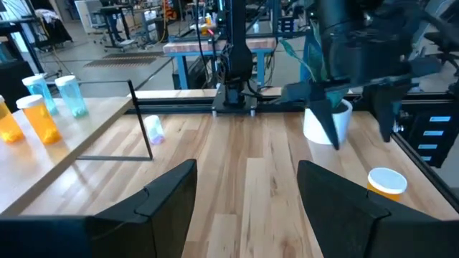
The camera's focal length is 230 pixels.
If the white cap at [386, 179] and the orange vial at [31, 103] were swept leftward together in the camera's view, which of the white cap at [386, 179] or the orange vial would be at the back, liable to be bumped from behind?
the white cap
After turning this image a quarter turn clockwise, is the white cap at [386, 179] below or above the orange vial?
below
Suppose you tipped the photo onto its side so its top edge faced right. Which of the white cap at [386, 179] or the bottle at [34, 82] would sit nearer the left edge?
the white cap
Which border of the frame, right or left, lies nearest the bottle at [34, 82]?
left
